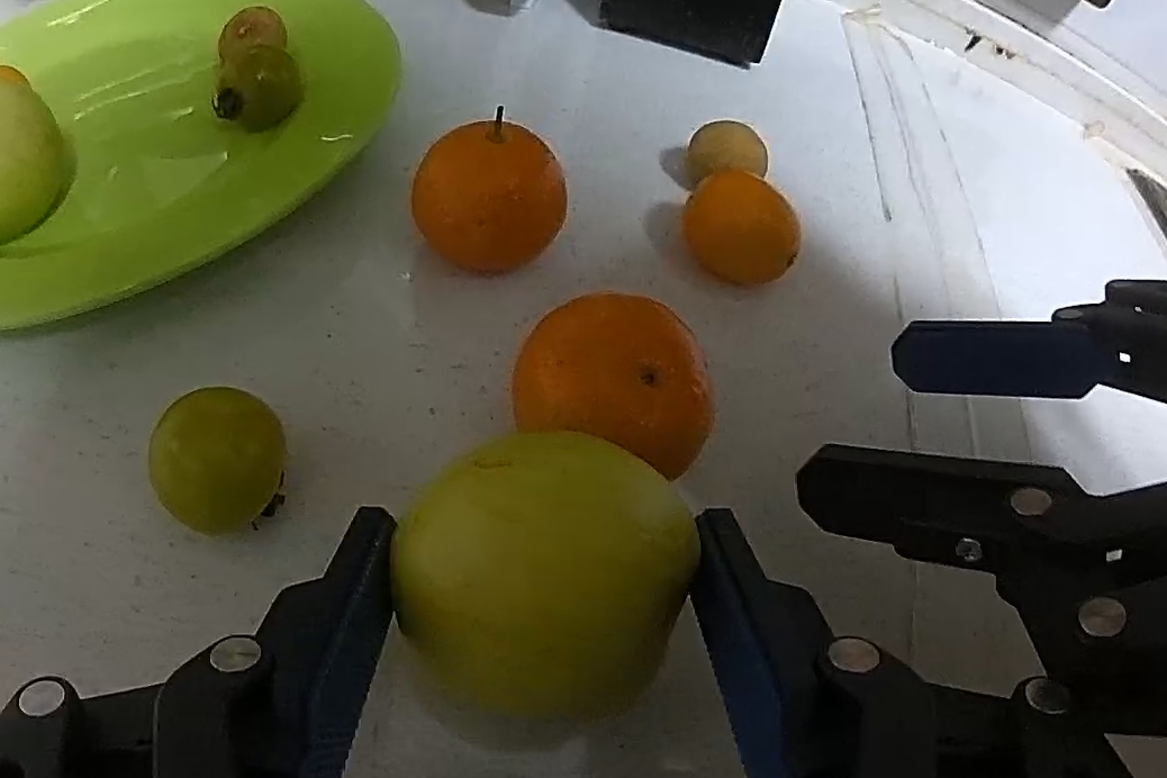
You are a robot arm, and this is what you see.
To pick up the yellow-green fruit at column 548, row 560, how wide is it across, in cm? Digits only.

4.5

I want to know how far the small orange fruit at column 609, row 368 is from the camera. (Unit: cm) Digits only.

13.1

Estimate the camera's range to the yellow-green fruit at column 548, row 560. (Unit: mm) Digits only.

94

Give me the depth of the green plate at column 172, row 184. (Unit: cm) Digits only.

18.9

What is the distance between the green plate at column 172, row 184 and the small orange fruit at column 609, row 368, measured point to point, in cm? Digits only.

15.1

